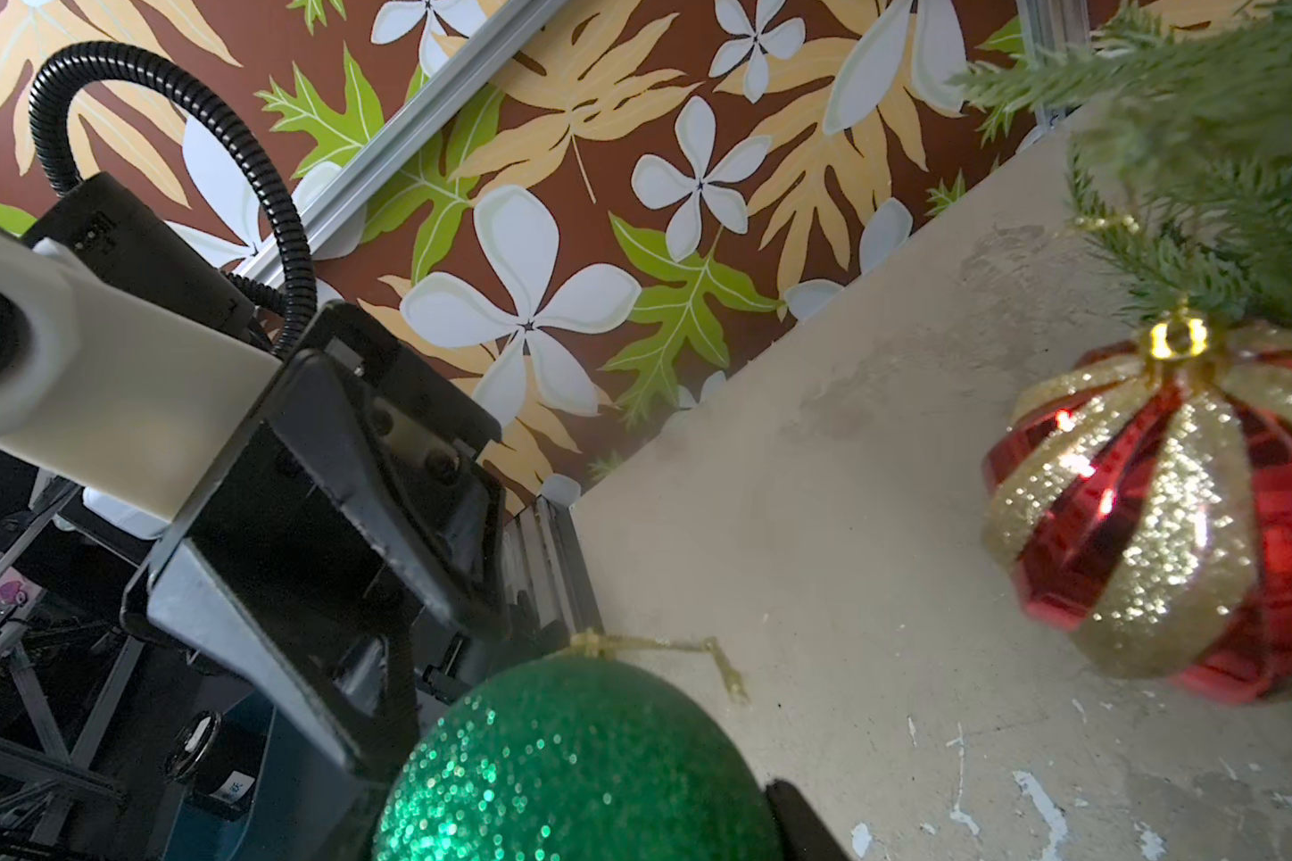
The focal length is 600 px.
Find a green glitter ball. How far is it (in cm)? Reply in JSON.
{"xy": [579, 860], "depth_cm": 6.5}
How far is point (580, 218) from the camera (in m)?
0.632
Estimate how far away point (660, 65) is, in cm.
57.4
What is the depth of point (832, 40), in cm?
59.4
